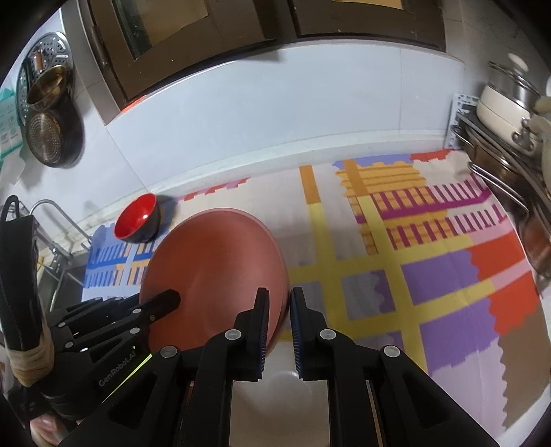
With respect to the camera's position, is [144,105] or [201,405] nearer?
[201,405]

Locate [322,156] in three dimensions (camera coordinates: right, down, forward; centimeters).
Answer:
(8.3, -15.4, 38.1)

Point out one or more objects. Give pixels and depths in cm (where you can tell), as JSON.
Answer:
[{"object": "white dish", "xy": [310, 395], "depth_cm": 18.1}, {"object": "pink bowl", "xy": [214, 268], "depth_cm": 16.6}, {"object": "sink tap", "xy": [59, 250]}]

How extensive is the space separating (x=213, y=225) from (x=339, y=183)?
270 mm

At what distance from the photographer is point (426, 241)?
0.846 ft

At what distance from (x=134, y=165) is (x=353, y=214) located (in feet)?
1.473

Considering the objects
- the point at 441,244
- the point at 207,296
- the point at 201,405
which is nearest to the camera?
the point at 201,405

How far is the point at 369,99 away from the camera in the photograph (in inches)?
11.86

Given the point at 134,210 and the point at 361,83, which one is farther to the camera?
the point at 134,210

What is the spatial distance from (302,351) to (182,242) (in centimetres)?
13.2

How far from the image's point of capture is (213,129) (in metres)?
0.339

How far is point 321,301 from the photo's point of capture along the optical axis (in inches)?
9.76

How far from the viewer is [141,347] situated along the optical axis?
9.1 centimetres

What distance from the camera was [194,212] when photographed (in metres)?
0.395

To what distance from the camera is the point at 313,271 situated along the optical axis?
10.79 inches

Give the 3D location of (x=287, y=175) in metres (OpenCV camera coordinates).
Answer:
(0.017, -0.117, 0.390)

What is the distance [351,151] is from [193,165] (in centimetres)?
31.8

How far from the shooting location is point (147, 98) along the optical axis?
26.3 centimetres
